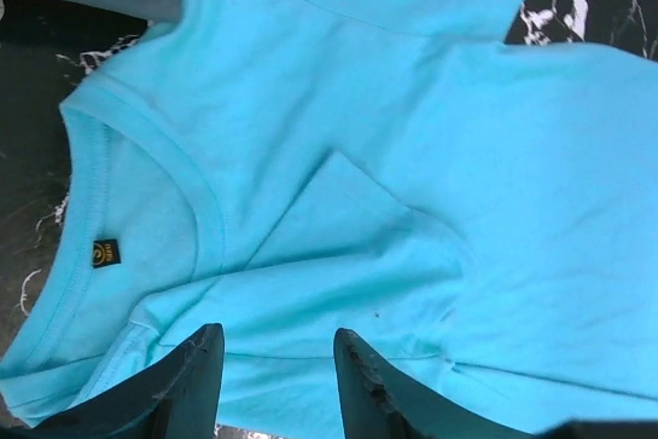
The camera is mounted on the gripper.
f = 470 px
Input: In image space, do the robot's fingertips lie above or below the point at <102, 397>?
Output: Above.
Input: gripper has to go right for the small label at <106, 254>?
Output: No.
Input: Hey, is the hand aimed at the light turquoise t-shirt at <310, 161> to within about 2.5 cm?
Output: No.
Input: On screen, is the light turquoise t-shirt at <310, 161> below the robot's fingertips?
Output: No.
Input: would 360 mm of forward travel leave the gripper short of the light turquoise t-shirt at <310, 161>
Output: No.
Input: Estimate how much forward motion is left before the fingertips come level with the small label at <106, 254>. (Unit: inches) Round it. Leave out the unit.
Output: 4
